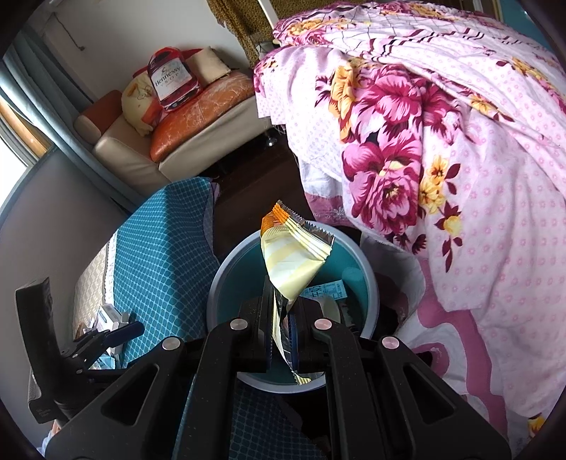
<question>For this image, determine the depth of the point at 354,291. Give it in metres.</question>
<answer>0.377 m.</answer>
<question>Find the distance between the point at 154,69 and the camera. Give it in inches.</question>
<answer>35.6 in.</answer>
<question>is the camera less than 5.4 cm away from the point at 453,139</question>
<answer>Nope.</answer>
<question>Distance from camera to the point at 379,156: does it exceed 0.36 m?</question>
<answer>Nope.</answer>
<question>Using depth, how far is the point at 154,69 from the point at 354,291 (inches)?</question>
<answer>59.7 in.</answer>
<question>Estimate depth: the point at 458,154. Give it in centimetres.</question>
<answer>12.5 cm.</answer>
